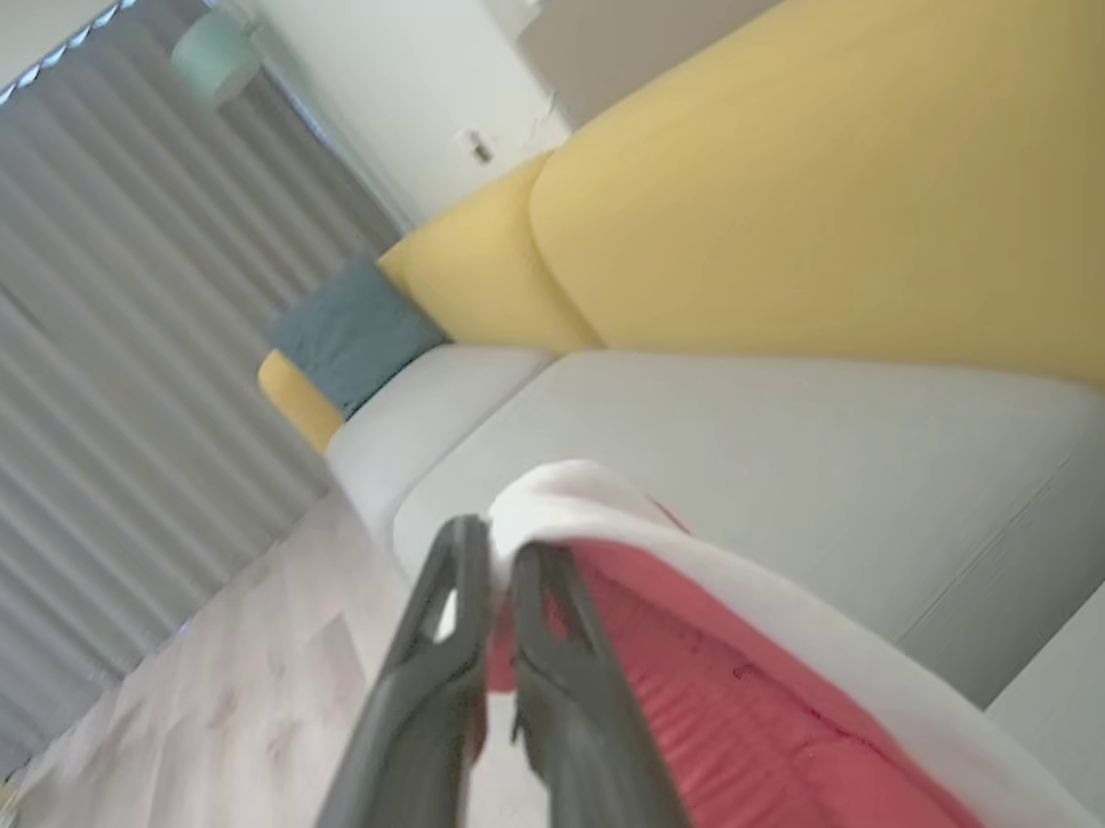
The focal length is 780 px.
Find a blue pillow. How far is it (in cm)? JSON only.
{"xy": [357, 331], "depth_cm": 262.6}
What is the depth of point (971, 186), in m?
0.643
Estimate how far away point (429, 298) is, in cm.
252.6
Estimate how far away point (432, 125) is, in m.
2.368
